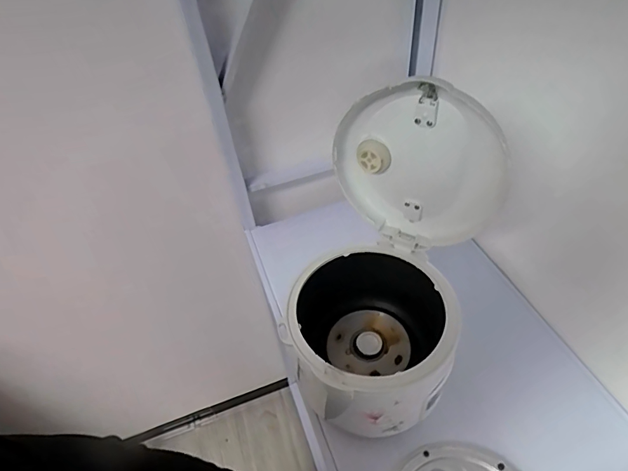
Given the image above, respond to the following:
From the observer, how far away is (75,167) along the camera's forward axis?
438mm

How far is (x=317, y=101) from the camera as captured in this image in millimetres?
796

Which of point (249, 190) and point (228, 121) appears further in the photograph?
point (249, 190)

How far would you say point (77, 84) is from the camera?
265 mm

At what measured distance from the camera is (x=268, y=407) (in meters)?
1.607

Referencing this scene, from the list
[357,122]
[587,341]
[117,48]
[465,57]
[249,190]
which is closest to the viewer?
[117,48]

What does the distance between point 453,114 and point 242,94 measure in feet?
1.264

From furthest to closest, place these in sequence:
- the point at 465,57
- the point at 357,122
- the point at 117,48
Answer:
1. the point at 465,57
2. the point at 357,122
3. the point at 117,48

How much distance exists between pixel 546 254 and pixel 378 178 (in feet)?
1.064

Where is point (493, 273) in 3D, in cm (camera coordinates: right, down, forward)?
(27.9, 5.9, 63.2)

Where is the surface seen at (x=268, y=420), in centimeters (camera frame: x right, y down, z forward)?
(-17.4, 70.7, 155.6)

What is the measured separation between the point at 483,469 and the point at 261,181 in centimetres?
60.7

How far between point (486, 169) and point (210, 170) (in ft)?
1.805

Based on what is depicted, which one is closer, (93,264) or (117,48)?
(117,48)

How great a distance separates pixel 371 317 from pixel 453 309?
137 millimetres

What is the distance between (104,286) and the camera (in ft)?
2.328

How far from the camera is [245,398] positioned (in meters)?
1.558

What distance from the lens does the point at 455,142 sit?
1.471ft

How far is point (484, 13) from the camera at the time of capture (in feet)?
2.145

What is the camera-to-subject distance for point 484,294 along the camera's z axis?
0.638 metres

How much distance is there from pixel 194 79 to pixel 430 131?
33.5 centimetres

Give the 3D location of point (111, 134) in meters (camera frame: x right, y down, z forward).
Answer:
(-0.186, -0.093, 0.373)

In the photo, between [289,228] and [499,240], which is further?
[289,228]
